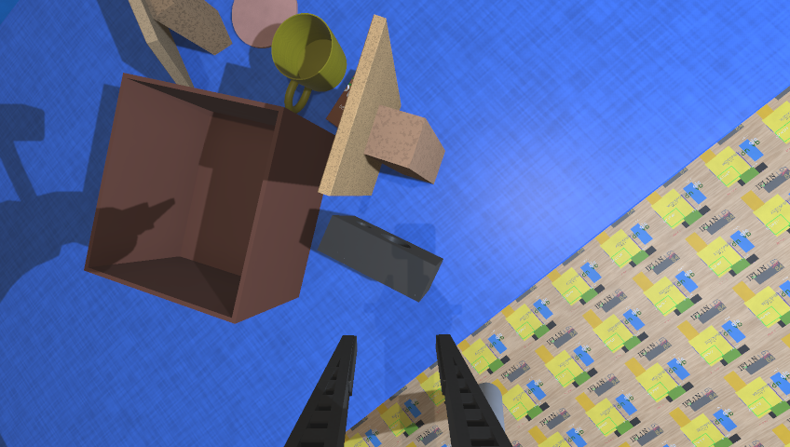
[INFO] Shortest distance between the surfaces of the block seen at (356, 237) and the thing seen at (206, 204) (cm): 4.2 cm
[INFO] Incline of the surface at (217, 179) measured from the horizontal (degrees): 0°
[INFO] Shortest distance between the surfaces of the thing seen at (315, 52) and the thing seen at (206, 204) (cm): 1.1 cm
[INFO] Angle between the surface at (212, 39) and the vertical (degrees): 0°
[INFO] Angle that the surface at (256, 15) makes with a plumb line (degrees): 90°
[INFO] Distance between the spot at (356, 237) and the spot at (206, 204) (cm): 26.6 cm
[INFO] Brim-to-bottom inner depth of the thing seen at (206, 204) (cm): 14.0 cm
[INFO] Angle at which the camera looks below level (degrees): 77°
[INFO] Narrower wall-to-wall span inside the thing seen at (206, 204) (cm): 19.0 cm
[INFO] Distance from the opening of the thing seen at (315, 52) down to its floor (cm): 5.8 cm
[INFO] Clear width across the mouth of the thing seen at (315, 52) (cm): 7.7 cm
